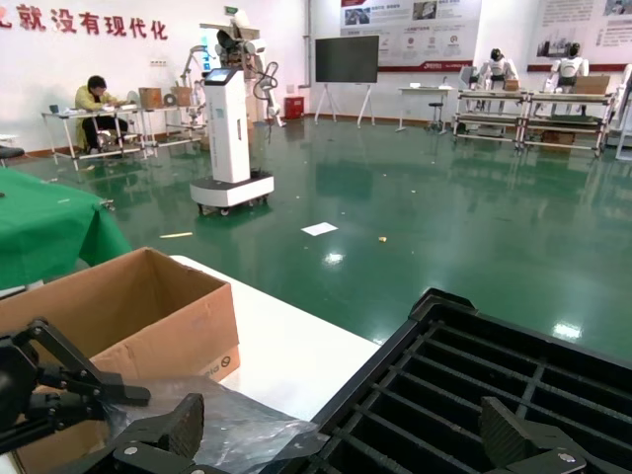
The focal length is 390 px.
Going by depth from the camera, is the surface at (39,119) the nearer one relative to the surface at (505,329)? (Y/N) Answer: N.
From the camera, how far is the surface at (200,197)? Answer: Around 3.31m.
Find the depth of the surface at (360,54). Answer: Around 6.52m.
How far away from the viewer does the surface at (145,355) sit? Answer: Around 0.50m.
